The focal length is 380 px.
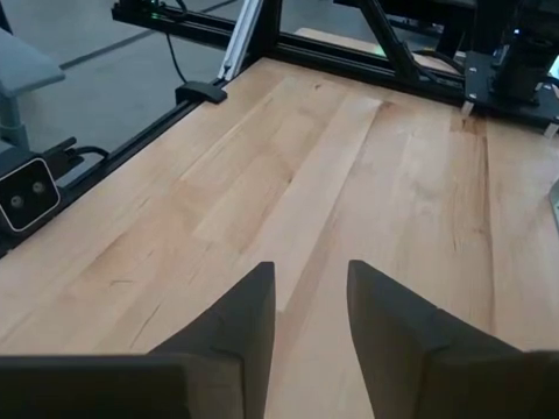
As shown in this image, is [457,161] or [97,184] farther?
[457,161]

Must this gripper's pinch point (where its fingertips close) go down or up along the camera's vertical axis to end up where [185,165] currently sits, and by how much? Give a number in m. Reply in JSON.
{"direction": "up", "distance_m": 0.061}

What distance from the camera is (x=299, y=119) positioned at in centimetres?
44.9

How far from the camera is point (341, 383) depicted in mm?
221

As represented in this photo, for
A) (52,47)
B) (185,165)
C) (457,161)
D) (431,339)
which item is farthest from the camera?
(52,47)

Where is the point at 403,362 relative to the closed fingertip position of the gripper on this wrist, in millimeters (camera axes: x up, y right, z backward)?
(-9, 12, 39)

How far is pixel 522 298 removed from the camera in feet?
0.926

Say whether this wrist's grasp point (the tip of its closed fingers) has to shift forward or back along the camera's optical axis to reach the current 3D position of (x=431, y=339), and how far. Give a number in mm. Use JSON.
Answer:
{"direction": "back", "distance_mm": 45}

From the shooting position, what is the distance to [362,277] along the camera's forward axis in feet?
0.303

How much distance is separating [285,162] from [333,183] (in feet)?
0.177

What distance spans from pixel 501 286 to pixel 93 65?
2538 millimetres

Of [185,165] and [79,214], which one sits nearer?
[79,214]

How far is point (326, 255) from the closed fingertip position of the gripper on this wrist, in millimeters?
188

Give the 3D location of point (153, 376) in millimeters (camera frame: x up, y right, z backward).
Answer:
(-15, -12, -35)

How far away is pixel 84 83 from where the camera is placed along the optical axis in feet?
6.861

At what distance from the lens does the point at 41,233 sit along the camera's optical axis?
0.923ft

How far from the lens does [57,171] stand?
29.2 cm

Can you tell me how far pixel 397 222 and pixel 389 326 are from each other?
0.268 m

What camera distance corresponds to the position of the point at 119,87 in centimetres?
209.8

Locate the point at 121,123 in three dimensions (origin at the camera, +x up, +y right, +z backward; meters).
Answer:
(0.413, -0.763, -1.826)

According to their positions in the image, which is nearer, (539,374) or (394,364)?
(539,374)

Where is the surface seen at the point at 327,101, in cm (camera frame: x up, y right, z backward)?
(13.9, 6.2, -49.0)

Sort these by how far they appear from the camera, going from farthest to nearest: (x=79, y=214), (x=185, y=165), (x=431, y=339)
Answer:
(x=185, y=165)
(x=79, y=214)
(x=431, y=339)

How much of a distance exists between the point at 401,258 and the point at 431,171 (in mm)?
139

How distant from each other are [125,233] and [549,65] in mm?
526

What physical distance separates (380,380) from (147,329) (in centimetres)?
18.8

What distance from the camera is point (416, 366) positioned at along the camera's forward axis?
0.215 feet
